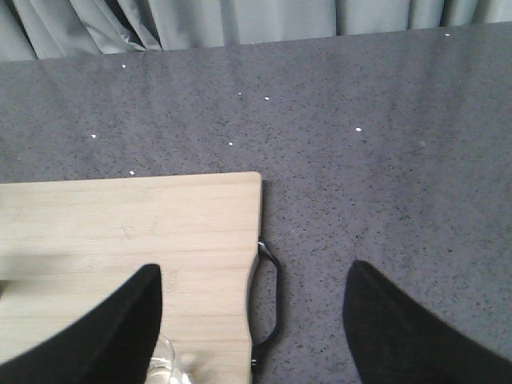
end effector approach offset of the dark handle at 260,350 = 12.8 centimetres
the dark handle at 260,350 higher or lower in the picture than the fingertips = lower
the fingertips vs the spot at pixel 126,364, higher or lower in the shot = higher
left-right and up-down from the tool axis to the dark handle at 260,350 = 0.2 centimetres right, 14.3 centimetres down
